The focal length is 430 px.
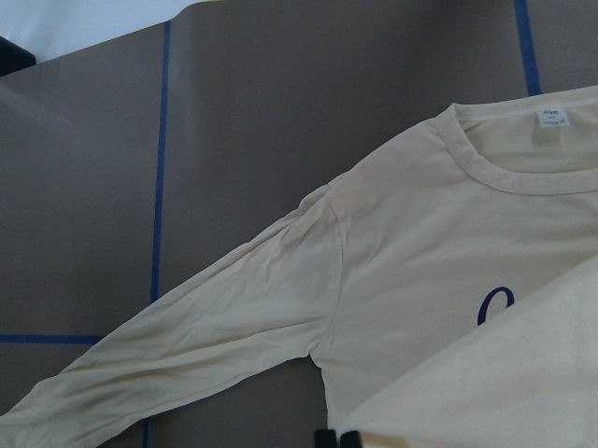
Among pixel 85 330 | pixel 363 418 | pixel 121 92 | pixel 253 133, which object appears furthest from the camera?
pixel 121 92

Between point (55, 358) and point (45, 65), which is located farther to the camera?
point (45, 65)

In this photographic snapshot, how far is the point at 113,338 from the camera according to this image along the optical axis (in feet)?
1.60

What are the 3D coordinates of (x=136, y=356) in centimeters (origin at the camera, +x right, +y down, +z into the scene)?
(-17.9, 14.6, 47.2)

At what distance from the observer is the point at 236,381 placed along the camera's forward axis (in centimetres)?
42.2

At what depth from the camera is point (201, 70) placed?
0.52 m

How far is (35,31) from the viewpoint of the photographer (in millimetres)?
808

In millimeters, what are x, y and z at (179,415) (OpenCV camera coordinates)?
(-123, 198, 443)

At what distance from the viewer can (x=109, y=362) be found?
1.586 feet

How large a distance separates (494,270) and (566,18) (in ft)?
0.75

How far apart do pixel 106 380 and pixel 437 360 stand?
401mm

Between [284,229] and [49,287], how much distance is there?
33.7 cm

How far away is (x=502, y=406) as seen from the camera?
208 mm

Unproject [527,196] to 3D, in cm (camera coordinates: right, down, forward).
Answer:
(18.6, -2.1, 35.3)

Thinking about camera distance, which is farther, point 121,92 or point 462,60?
point 121,92

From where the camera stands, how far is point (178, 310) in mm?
462

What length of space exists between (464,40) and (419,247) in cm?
19.9

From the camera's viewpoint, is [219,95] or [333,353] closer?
[333,353]

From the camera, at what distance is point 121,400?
468 millimetres

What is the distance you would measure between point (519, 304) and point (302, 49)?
352mm

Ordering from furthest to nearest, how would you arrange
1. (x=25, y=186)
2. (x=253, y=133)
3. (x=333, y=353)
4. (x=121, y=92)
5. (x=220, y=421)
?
1. (x=25, y=186)
2. (x=121, y=92)
3. (x=253, y=133)
4. (x=220, y=421)
5. (x=333, y=353)

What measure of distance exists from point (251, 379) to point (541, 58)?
39.2 cm

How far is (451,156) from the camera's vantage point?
376 mm
